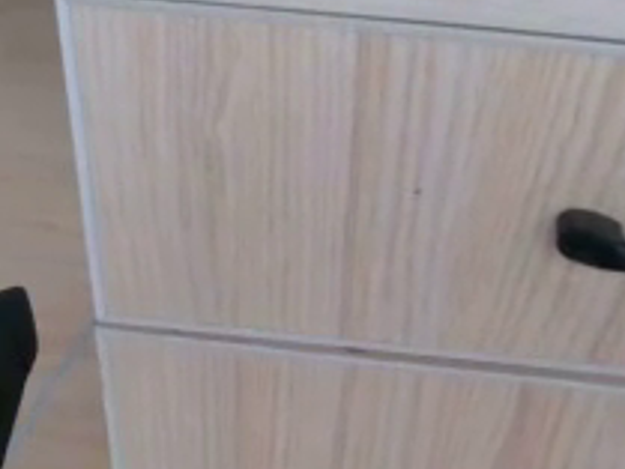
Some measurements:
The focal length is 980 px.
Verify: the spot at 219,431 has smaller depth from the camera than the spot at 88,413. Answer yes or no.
yes
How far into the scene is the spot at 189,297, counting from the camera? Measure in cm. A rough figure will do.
approx. 35 centimetres
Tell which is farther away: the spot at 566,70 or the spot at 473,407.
the spot at 473,407
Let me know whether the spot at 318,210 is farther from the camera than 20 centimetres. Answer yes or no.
yes
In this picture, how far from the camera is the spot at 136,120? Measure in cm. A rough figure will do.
approx. 31 centimetres
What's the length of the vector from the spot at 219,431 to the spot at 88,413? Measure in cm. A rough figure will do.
approx. 73 centimetres
